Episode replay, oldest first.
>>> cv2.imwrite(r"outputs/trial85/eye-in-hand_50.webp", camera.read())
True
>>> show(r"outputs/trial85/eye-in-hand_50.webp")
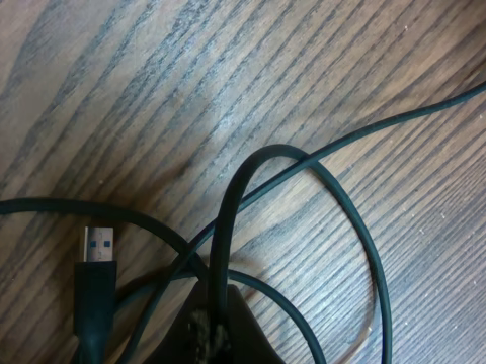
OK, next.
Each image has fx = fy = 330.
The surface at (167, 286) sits 0.133 metres from the camera.
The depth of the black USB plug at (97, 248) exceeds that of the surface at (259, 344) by 0.061 metres.
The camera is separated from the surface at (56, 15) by 0.112 metres.
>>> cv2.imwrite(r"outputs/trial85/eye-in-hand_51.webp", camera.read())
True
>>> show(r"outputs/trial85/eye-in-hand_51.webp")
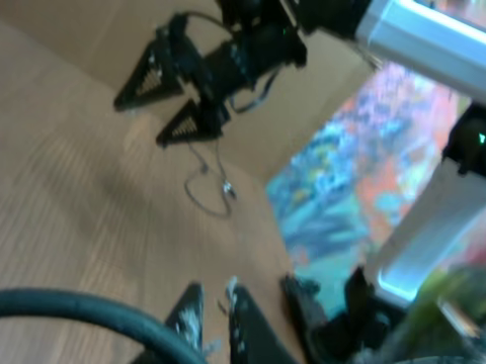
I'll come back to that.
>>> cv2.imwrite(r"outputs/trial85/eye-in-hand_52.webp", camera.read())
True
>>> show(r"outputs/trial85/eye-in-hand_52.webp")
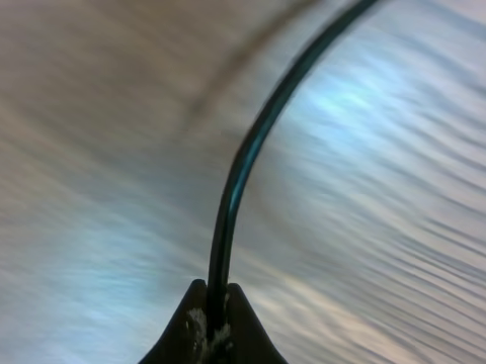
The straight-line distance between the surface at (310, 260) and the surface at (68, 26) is 0.127 metres.
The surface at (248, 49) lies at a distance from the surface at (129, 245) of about 0.090 metres.
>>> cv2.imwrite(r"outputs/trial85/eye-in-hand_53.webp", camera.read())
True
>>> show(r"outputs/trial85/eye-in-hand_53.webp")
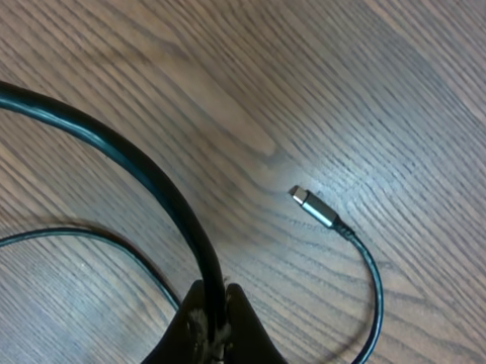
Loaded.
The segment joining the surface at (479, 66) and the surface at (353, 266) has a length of 0.132 metres.
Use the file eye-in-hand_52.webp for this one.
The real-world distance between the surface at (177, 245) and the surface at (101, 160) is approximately 0.045 metres.
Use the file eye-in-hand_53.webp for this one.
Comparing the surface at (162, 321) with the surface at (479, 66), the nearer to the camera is the surface at (479, 66).
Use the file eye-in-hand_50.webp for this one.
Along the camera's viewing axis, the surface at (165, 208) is 0.131 metres out.
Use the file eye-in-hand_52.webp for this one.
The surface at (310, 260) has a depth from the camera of 0.139 metres.
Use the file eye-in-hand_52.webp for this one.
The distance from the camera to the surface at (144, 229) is 0.132 metres.
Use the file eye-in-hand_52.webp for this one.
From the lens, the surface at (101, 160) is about 0.123 metres away.
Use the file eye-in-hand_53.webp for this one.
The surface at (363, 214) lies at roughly 0.201 metres from the camera.
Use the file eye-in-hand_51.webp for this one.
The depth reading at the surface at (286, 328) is 0.544 metres.
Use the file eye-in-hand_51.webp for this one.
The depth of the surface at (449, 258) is 1.318 metres.
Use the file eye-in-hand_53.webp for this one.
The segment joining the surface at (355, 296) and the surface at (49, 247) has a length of 0.201 metres.
